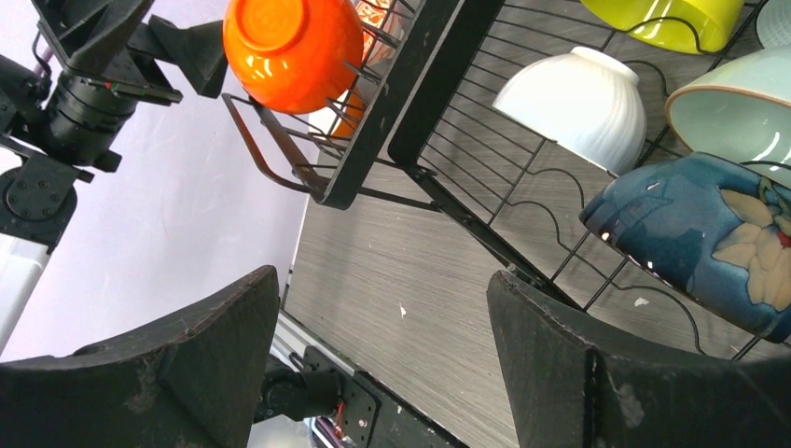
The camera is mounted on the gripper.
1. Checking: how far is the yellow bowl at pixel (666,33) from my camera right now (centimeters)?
31.8
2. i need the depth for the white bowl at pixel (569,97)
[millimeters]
272
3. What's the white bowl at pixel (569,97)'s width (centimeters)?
9.6
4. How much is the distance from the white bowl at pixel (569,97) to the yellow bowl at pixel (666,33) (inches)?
5.0
